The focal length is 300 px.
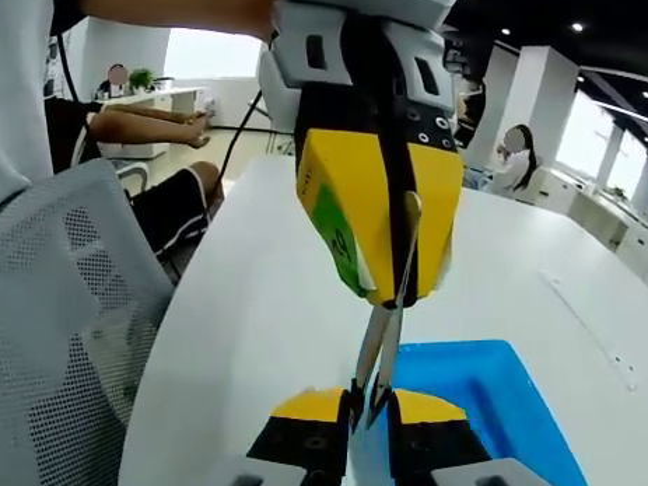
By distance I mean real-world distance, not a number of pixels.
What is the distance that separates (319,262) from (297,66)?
0.299 metres

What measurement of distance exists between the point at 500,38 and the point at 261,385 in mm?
5176

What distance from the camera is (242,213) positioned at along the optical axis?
455 millimetres

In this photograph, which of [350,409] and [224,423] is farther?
[224,423]

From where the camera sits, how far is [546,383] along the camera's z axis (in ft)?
0.748

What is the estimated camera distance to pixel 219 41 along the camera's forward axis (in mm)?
3487

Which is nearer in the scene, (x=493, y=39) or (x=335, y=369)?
(x=335, y=369)

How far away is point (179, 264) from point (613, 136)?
649.3cm

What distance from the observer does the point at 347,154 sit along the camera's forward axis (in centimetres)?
7.8

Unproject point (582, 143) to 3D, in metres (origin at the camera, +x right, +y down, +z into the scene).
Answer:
(4.313, -1.829, 3.403)

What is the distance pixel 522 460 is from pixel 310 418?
213mm

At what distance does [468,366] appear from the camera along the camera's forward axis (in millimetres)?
224

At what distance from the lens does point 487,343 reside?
21.4cm

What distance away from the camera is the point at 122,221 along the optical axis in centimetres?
23.6

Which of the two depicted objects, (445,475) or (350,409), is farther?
(350,409)

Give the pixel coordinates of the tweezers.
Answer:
[384,314]

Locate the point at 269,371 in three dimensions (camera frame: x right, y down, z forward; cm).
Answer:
(-4.8, 10.5, 22.6)

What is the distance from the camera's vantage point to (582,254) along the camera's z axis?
58.2cm
